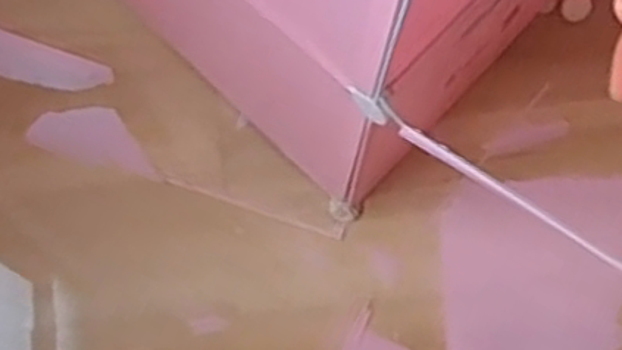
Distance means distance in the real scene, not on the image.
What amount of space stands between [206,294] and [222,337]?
5.3 centimetres

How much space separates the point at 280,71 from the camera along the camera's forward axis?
1091 mm

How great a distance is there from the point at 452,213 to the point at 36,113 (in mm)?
522

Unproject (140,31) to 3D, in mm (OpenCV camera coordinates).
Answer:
(-216, -181, 1157)

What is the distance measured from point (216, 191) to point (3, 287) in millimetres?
278

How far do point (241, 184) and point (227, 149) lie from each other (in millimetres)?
48

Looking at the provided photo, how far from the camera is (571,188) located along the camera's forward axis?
1110 millimetres

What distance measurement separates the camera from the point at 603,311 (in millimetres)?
1077

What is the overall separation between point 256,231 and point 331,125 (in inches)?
6.04

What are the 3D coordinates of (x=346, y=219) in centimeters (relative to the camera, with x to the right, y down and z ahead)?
(4.1, 5.3, 108.8)

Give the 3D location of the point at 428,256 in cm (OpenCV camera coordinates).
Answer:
(13.7, 9.5, 108.2)

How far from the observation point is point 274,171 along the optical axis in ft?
3.627

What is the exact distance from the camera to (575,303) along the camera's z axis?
107.2 cm

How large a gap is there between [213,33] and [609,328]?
57.7 centimetres

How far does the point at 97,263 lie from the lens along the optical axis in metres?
1.082

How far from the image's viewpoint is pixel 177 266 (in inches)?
42.52

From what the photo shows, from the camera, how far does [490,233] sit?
1085 millimetres

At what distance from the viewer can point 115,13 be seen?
1.161 metres
